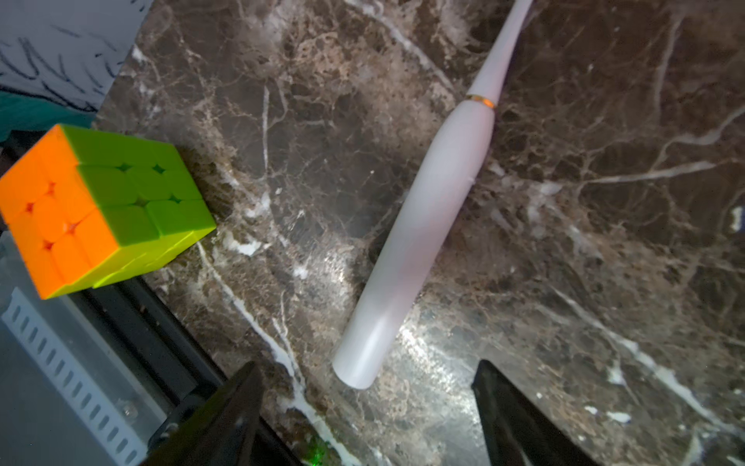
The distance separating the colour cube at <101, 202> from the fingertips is 13 cm.
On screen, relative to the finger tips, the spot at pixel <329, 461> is lower.
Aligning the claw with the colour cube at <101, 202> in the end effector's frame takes 11 cm to the left and 5 cm up.
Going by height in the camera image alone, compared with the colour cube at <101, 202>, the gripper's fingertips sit lower.
